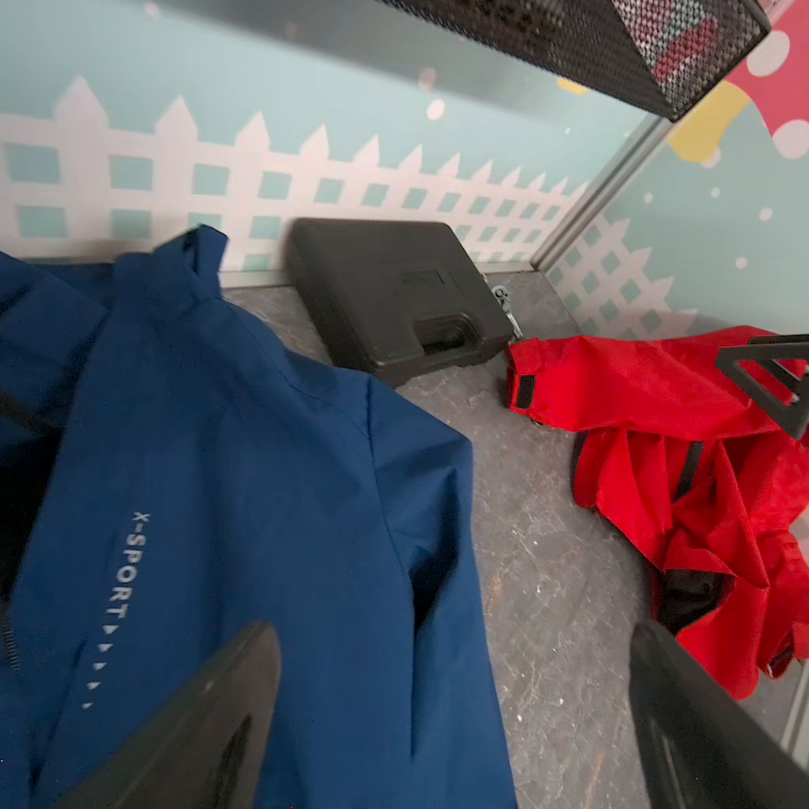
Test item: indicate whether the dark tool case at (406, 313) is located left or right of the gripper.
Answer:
Left.
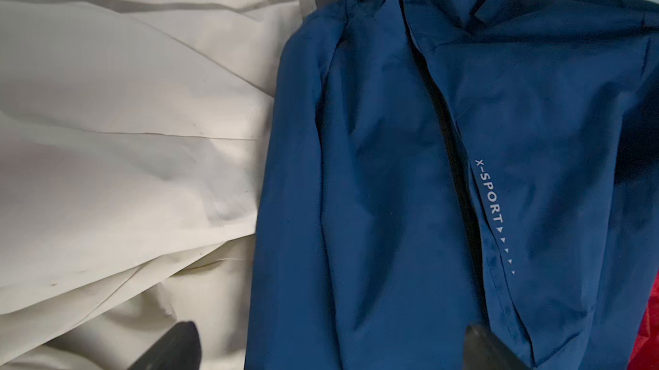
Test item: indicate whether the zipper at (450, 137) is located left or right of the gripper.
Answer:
Right.
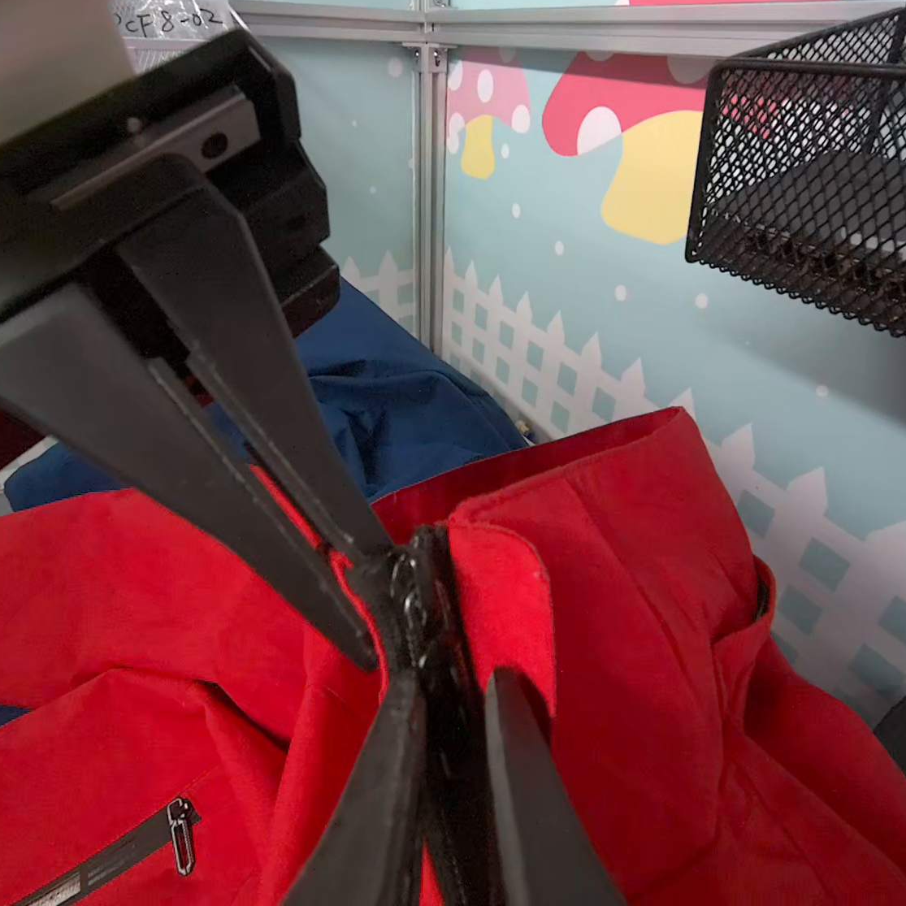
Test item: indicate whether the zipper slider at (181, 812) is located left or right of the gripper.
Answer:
Left.
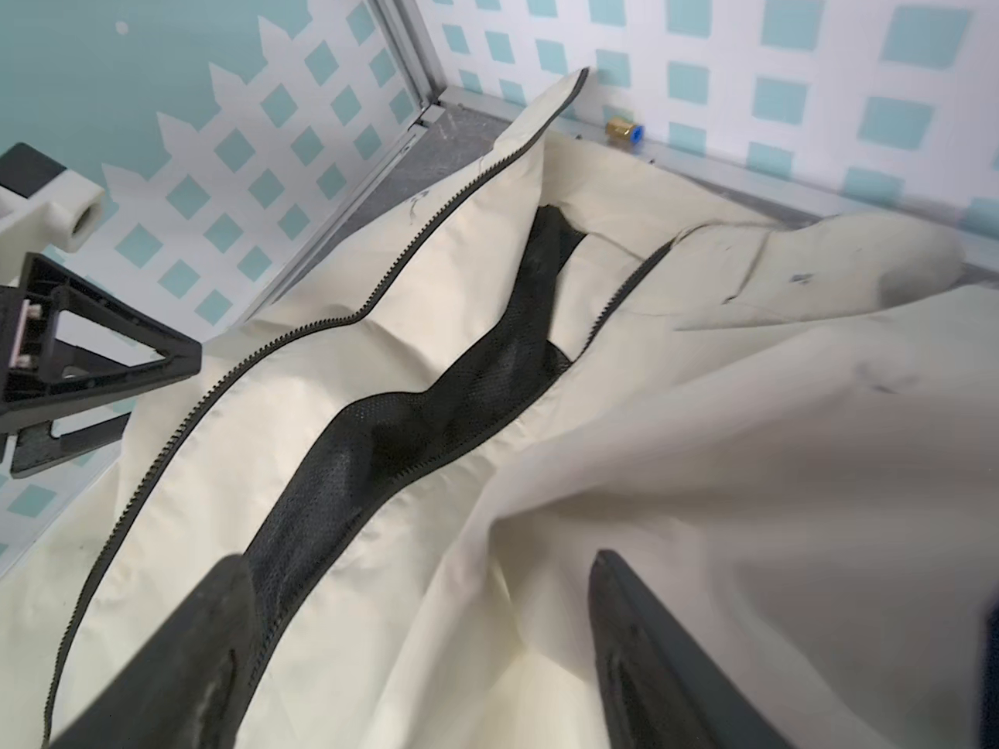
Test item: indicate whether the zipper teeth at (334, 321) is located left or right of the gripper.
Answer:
Left.
